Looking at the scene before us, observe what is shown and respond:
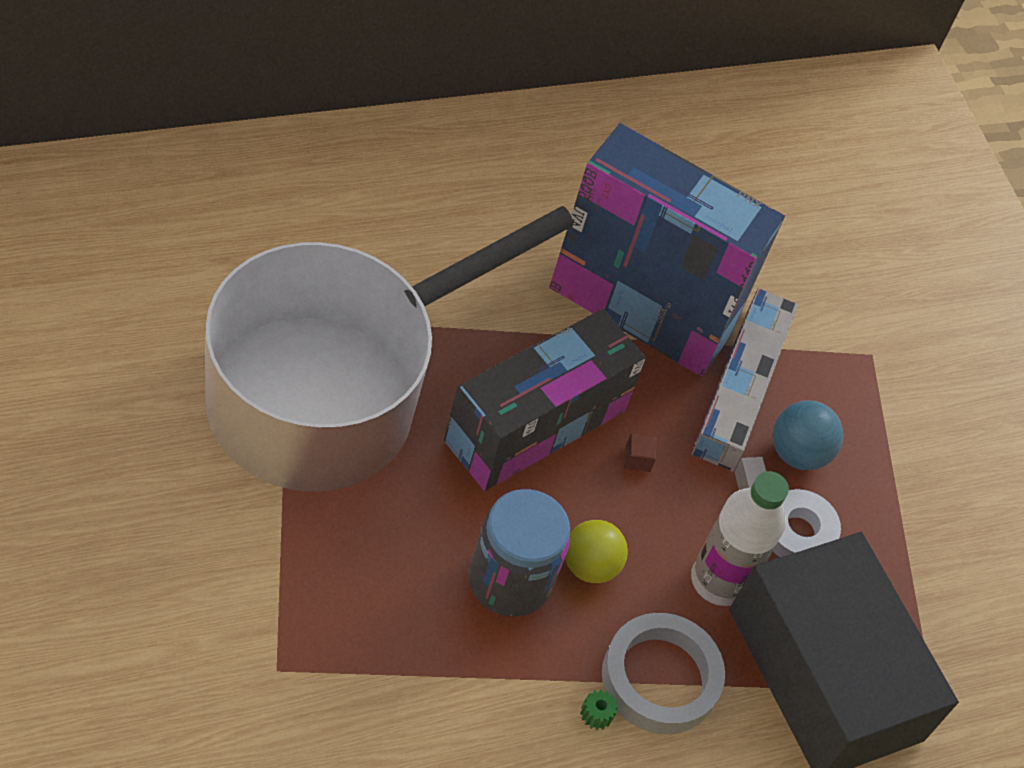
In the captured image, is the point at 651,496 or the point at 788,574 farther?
the point at 651,496

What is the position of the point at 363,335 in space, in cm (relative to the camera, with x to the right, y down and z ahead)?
(-14.3, -4.7, 178.0)

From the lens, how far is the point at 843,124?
205.0 cm

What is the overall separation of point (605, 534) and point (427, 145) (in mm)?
511

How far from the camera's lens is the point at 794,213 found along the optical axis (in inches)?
77.35

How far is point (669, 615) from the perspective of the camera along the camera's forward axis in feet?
5.388

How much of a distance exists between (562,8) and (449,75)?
0.455 ft

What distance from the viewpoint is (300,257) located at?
1702 millimetres

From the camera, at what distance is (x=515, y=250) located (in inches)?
67.24

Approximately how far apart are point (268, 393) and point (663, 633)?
428 millimetres

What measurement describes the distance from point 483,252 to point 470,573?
296 millimetres

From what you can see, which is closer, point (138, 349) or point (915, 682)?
point (915, 682)

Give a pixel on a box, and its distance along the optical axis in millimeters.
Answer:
[663,248], 1721 millimeters

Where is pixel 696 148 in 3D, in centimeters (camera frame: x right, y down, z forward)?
(19.9, -25.4, 199.3)

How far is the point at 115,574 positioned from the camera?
1.602 metres

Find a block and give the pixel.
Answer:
(640,452)

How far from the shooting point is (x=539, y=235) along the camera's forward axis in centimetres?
171.4

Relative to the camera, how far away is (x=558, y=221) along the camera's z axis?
171.9 cm

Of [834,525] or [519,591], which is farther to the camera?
[834,525]
